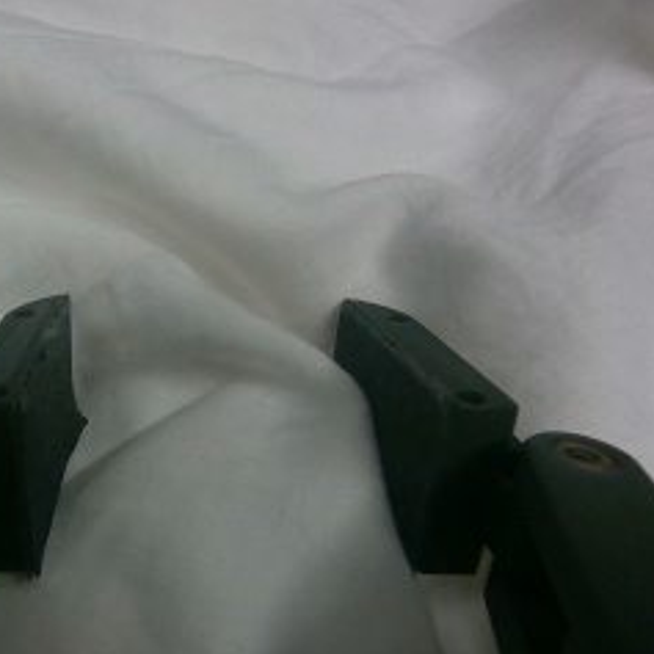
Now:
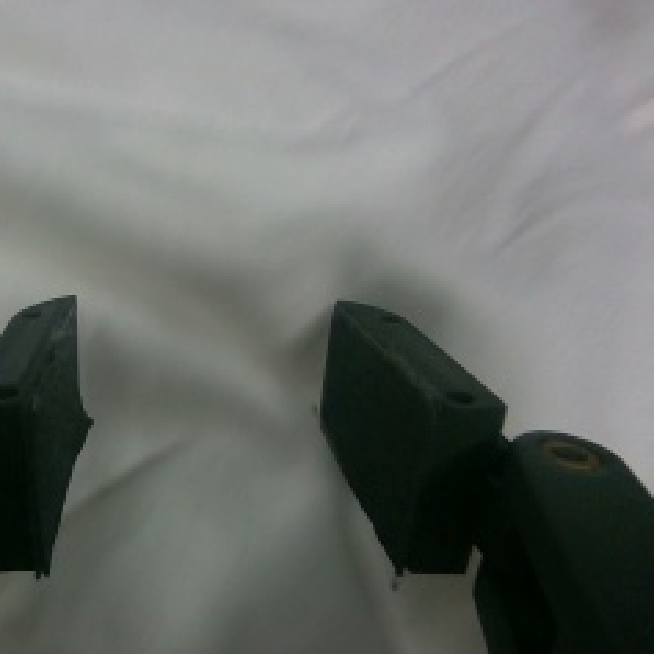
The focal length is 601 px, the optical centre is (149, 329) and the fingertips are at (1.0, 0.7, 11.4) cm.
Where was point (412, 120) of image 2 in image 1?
[461, 65]
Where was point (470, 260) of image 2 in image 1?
[512, 220]
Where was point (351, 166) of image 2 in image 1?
[397, 110]
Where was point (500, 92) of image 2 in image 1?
[552, 39]
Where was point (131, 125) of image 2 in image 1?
[166, 63]
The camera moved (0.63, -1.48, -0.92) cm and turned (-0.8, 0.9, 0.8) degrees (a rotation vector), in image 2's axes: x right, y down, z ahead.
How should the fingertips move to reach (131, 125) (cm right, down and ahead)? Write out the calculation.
Match in image 1: (166, 63)
Lens distortion: small
Without the rotation = (166, 63) rotated by (0.8, -0.9, -0.8) degrees = (153, 53)
Shift in y = 53 − 125 = -72 px
Pixels from centre = 53 − 329 = -276 px
Depth = (focal length × move down − pixels from centre × move ahead) ÷ shift = (601 × (-1.48) − (-276) × (-0.92)) ÷ (-72) = (-889.48 − 253.92) ÷ (-72) = -1143.4 ÷ (-72) = 15.9 cm
Right of the camera = (x − centre x) × depth ÷ focal length = (131 − 149) × 15.9 ÷ 601 = -0.5 cm
Down from the camera = (y − centre y) × depth ÷ focal length = (125 − 329) × 15.9 ÷ 601 = -5.4 cm
From the fingertips = (right, down, depth) − fingertips = (-0.5, -5.4, 15.9) − (1.0, 0.7, 11.4) = (-1.5, -6.1, 4.5) cm
Would closing now pinch that exact spot? no
